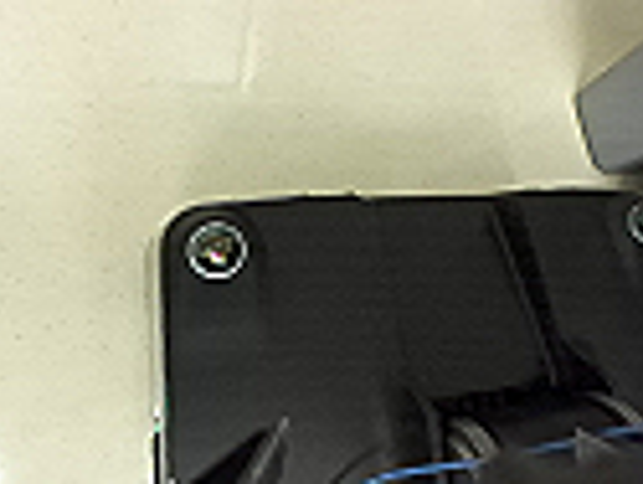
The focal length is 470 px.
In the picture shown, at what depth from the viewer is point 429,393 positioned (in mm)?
478

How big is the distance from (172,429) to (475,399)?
0.300 meters

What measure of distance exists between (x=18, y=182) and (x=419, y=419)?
655 mm

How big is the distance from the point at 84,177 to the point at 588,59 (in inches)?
42.21

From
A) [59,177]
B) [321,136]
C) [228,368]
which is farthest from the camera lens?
[321,136]

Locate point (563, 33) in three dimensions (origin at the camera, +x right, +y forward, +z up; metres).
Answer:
(0.555, 1.034, 0.479)

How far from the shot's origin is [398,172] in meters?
0.858

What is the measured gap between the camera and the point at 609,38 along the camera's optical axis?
106.9 centimetres

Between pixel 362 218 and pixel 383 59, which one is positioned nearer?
pixel 362 218

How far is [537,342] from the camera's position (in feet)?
1.719

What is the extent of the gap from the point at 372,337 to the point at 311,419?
97mm

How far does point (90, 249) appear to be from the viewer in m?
0.712

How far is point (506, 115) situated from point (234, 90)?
54.9cm

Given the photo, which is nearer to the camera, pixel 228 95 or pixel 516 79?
pixel 228 95

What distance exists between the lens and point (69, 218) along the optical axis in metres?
0.717

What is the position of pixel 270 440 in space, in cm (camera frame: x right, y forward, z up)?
(-1.4, 12.6, -5.3)

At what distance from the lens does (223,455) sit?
41.5 centimetres

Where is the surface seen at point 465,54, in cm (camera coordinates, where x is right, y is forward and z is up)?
(30.1, 95.3, 39.2)

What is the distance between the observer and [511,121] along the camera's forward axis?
94.4 cm

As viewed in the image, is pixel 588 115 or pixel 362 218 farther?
pixel 588 115

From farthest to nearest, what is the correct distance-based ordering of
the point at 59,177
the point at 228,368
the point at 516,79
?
the point at 516,79, the point at 59,177, the point at 228,368

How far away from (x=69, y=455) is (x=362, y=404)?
44.8 centimetres

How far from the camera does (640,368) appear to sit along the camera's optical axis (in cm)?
52.0
